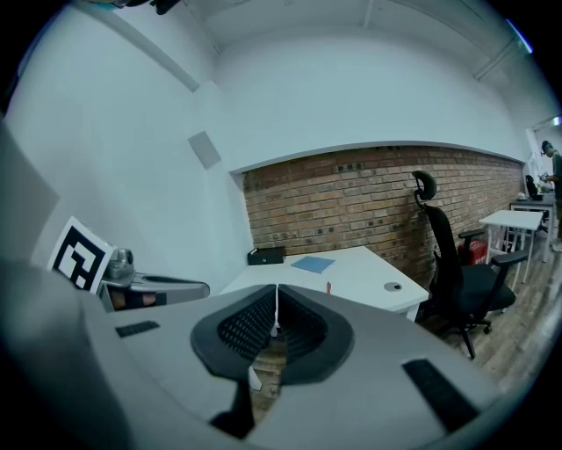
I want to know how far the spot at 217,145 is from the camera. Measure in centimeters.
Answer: 74.9 cm from the camera.
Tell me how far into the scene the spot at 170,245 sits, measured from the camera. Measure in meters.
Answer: Somewhere near 0.523 m.
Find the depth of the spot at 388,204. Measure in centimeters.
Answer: 78.1 cm, roughly.
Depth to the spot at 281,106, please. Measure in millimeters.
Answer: Estimated at 730 mm.
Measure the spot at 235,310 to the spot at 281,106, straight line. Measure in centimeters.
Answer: The distance is about 106.1 cm.
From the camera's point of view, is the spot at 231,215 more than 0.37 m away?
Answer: Yes.
